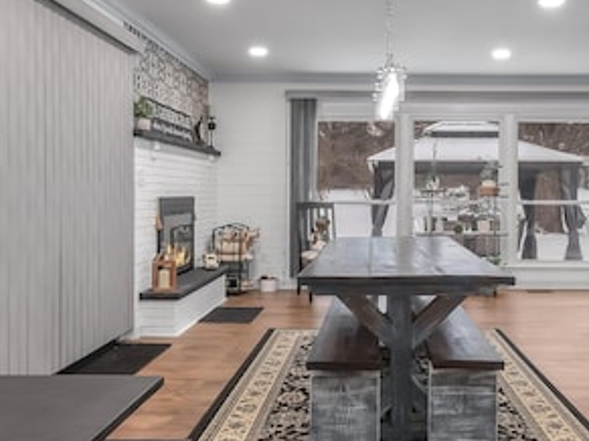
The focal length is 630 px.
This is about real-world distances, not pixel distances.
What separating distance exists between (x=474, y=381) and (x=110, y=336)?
2806 millimetres

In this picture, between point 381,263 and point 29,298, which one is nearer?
point 381,263

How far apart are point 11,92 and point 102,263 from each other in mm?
1366

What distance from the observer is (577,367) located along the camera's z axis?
3745 millimetres

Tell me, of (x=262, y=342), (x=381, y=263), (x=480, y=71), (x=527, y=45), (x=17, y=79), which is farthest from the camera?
(x=480, y=71)

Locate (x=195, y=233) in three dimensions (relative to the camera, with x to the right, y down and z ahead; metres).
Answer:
(-0.96, 0.14, 6.52)

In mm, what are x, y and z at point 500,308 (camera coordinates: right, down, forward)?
(2025, 862, 5925)

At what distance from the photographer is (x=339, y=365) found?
97.6 inches

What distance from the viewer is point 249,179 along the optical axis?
24.3 feet

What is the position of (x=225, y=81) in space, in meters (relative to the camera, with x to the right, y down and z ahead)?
(-0.75, -1.58, 7.39)

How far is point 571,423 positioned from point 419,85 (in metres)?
4.92

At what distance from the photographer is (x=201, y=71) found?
22.8 ft

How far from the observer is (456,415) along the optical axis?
8.16 ft

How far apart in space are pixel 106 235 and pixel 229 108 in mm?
3319

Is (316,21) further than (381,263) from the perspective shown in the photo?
Yes

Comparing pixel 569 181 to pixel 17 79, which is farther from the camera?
pixel 569 181

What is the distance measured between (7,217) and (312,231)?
13.9 feet

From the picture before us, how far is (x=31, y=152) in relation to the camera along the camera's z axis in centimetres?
353

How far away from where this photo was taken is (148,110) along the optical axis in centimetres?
504

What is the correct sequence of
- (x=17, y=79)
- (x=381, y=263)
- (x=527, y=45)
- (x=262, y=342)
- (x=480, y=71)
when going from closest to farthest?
(x=381, y=263) → (x=17, y=79) → (x=262, y=342) → (x=527, y=45) → (x=480, y=71)

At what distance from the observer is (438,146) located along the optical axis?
7405 millimetres

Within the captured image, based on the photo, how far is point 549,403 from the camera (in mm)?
3078

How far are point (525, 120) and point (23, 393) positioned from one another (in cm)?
675
